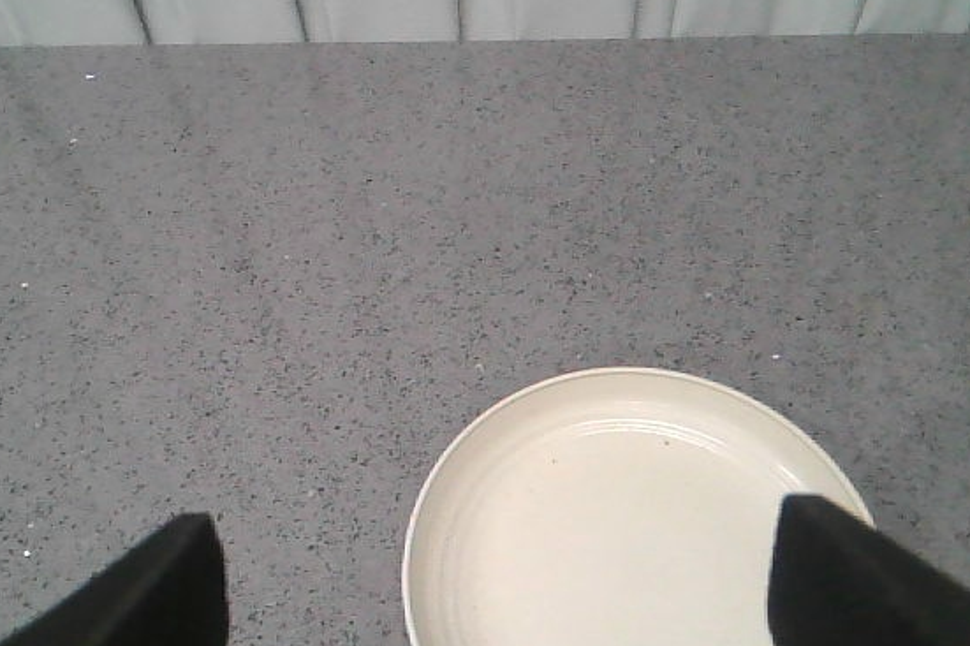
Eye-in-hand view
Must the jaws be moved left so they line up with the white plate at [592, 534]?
No.
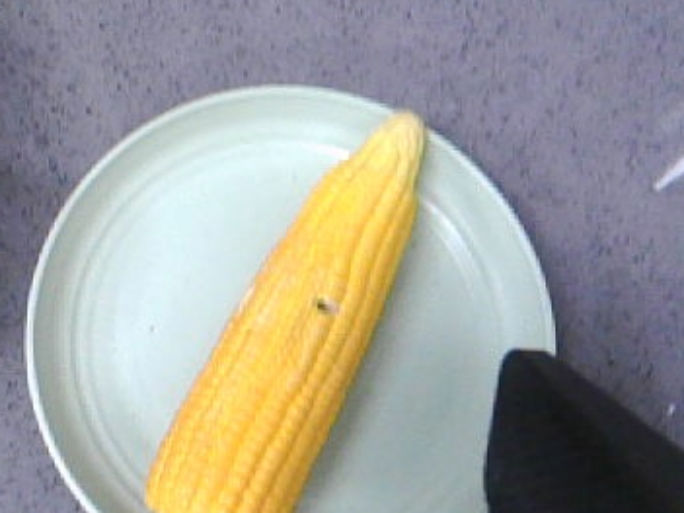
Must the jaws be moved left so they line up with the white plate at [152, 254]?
Yes.
